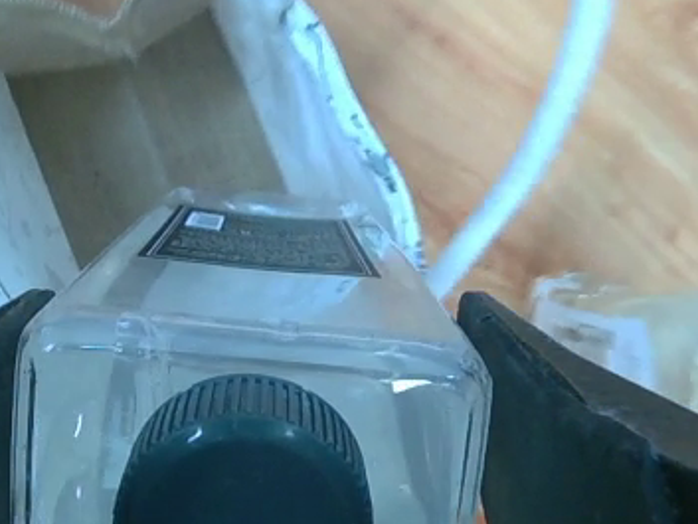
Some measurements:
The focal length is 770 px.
Question: How far does the point at (524,362) lie from the point of view of this shot? Give it in inches.
Answer: 4.4

Question: Point to a black cap, then give the depth in inches. If something is missing from the image, reply "skip".
Answer: (246,424), 3.6 inches

Question: hey which is further back, the point at (447,68) or the point at (412,487)
Answer: point at (447,68)

